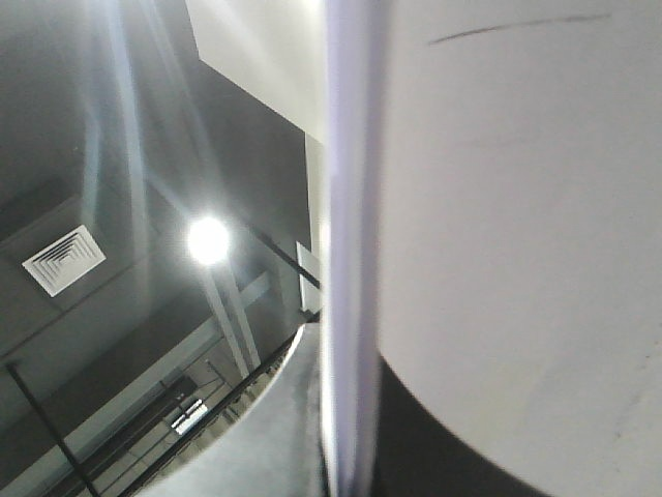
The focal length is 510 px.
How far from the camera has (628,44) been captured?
10.60 inches

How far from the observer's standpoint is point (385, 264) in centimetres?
37.8

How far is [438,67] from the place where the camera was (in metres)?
0.312

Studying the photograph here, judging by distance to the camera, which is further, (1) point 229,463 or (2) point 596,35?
(2) point 596,35

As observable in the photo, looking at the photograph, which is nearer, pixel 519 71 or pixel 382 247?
pixel 519 71

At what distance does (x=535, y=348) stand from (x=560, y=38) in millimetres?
201

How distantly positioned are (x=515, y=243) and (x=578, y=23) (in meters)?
0.139

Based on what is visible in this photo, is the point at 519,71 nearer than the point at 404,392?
No

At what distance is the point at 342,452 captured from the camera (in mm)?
100

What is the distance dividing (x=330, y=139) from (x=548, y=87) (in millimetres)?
261

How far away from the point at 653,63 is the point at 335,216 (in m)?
0.260

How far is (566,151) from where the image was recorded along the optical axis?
1.027ft

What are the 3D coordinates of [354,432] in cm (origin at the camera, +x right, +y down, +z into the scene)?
(0.4, 3.3, 8.4)

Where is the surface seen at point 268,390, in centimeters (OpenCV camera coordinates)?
(-1.0, 2.7, 8.6)

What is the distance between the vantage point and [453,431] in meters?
0.227

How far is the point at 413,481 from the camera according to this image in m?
0.061

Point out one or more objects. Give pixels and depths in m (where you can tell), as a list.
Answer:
- paper (517, 207): 0.339 m
- ceiling lamp (207, 240)

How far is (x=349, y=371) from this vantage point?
0.095m
